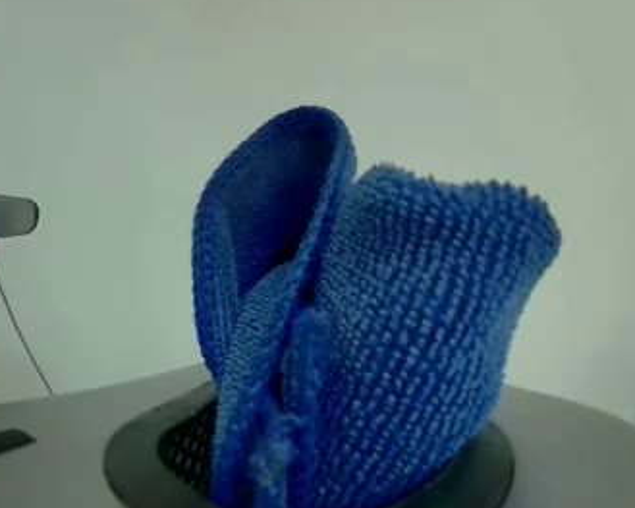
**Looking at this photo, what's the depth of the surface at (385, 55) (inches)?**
Approx. 27.0 inches

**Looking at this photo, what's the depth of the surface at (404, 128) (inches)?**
Approx. 28.5 inches

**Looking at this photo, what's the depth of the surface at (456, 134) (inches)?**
Approx. 27.0 inches

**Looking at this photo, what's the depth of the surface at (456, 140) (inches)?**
Approx. 27.1 inches

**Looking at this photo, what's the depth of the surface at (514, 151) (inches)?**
Approx. 25.5 inches

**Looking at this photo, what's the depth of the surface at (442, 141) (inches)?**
Approx. 27.6 inches

